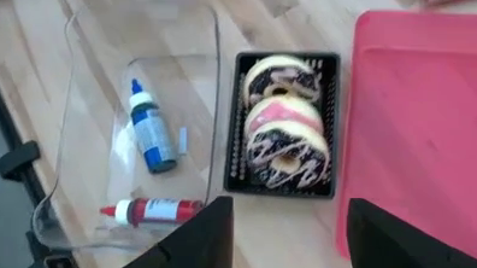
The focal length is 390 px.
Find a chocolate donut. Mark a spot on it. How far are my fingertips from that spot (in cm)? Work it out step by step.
Where the fingertips would meet: pixel (292, 213), depth ≈ 10.9 cm
Chocolate donut: pixel (287, 150), depth ≈ 37.6 cm
Forward = object depth - fingertip depth = 37.6 - 10.9 = 26.7 cm
Right of the fingertips ≈ 2.1 cm
Down from the fingertips ≈ -1.5 cm
Straight-line distance = sqrt(forward^2 + right^2 + down^2) = sqrt(26.7^2 + 2.1^2 + (-1.5)^2) = 26.8 cm
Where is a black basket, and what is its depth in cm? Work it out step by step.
Location: (324, 60)
Edge pixels: (230, 119), (338, 127)
Apparent size = sqrt((338 - 230)^2 + (127 - 119)^2) = 108 px
Actual size ≈ 11.4 cm
Distance = focal length * actual size / apparent size = 390 * 11.4 / 108 = 41.2 cm
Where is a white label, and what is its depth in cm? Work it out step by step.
Location: (162, 209)
Edge pixels: (146, 208), (177, 210)
Apparent size = sqrt((177 - 146)^2 + (210 - 208)^2) = 31 px
Actual size ≈ 3.6 cm
Distance = focal length * actual size / apparent size = 390 * 3.6 / 31 = 45.3 cm
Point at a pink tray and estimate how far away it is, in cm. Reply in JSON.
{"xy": [451, 158], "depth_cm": 42.1}
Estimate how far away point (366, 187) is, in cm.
42.9
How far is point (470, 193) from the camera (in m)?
0.410
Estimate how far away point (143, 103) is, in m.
0.464
